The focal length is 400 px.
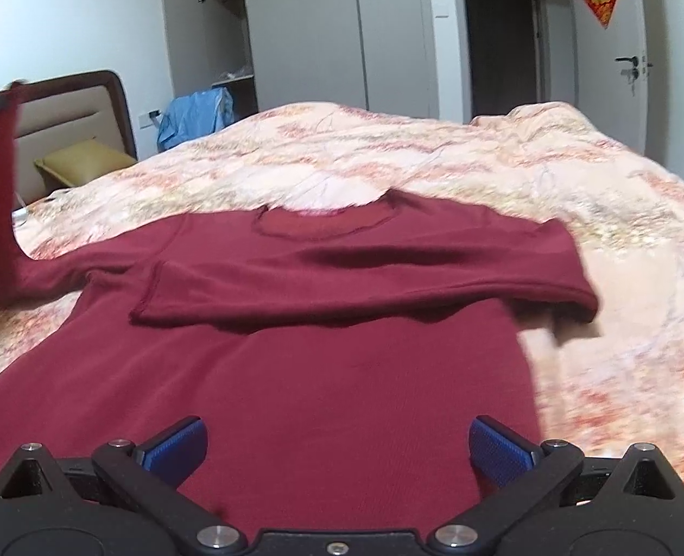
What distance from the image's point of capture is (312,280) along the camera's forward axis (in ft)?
1.068

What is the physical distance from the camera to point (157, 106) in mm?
2461

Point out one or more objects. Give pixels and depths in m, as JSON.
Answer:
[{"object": "olive cushion", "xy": [80, 162], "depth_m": 1.486}, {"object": "dark red sweater", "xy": [311, 359], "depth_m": 0.232}, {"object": "open wardrobe", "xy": [301, 29], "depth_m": 2.524}, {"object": "padded headboard", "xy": [78, 109], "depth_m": 1.620}]

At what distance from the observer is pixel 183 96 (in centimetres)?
268.6

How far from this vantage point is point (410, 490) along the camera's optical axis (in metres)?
0.139

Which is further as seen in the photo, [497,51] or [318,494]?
[497,51]

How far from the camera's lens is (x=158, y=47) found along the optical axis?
2.353 m

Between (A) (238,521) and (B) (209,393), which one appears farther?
(B) (209,393)

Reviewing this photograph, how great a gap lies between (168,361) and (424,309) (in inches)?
6.74

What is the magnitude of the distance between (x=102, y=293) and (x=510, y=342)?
1.166 feet

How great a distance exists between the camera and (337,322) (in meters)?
0.267

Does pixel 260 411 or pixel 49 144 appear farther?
pixel 49 144

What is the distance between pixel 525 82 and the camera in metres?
3.584

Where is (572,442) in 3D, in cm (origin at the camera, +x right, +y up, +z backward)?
(11.3, -7.7, -16.2)

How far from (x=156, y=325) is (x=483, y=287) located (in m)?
0.240

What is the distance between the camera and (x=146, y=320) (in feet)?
0.950

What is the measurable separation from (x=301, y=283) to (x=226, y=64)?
3.497 meters

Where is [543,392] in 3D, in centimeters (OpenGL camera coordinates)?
(10.9, -6.0, -19.4)
